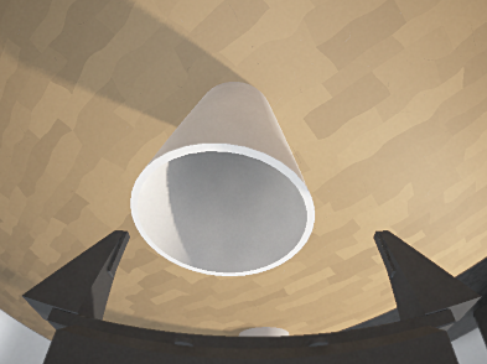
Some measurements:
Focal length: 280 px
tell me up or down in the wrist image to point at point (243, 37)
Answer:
Up
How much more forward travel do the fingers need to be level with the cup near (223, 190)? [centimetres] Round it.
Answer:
6 cm
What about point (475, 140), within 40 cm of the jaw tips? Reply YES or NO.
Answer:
YES
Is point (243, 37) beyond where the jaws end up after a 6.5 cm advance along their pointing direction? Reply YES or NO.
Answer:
YES
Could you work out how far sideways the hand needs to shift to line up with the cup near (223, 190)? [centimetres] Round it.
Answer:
Left: 2 cm
